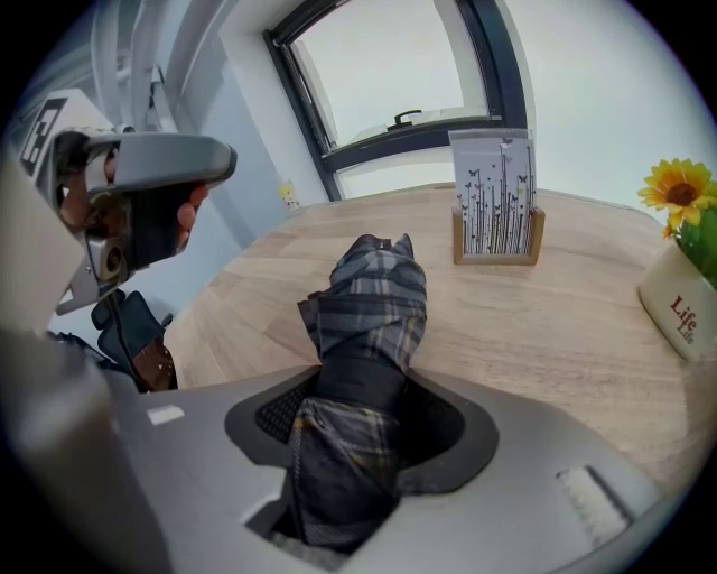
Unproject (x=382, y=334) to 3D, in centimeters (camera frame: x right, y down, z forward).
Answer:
(1.1, 2.7, 8.6)

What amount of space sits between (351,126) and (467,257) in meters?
0.904

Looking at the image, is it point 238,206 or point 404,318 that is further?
point 238,206

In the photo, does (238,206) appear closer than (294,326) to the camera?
No

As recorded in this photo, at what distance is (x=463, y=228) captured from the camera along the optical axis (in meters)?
0.168

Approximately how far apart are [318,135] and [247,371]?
1014 millimetres

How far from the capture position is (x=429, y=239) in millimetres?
243

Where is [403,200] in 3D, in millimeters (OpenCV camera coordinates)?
(110, -214, 404)

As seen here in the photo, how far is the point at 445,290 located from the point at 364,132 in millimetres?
891

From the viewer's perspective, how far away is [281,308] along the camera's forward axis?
22.9cm

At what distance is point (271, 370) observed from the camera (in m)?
0.158

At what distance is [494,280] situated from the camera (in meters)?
0.153

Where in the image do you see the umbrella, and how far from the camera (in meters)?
(369, 302), 0.089 meters

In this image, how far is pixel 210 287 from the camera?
1.380ft

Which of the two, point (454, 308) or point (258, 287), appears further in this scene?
point (258, 287)

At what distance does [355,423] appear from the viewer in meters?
0.065

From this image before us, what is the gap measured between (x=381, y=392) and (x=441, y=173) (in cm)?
84.0

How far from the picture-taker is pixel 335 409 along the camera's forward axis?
0.069m
